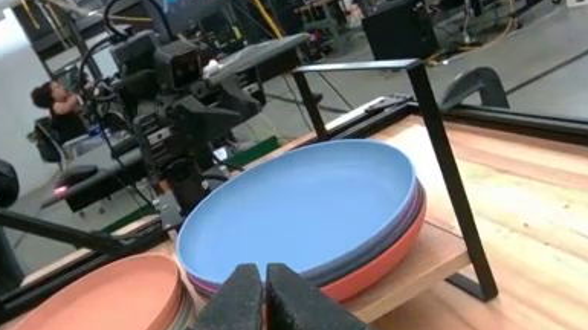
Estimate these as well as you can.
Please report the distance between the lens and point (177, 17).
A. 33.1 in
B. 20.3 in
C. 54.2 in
C. 54.2 in
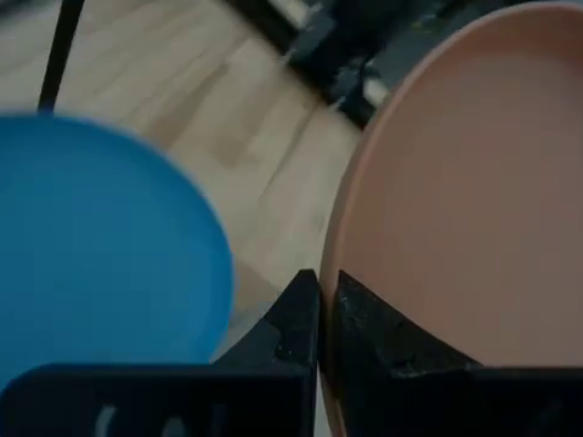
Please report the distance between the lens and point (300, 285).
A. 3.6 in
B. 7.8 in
A. 3.6 in
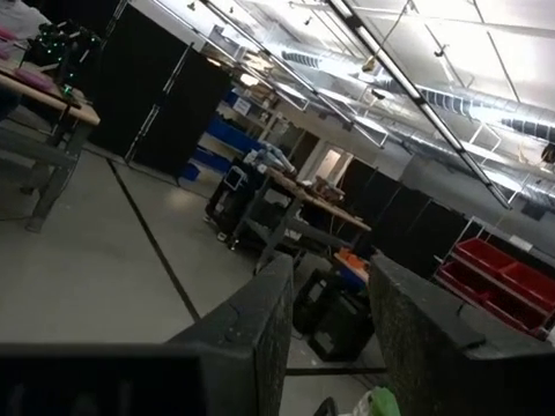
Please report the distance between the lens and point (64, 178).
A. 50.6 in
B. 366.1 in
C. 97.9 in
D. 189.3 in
C. 97.9 in
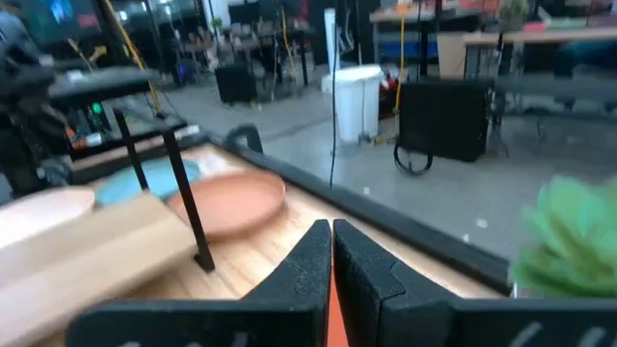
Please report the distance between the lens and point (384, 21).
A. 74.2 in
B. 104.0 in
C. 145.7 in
C. 145.7 in
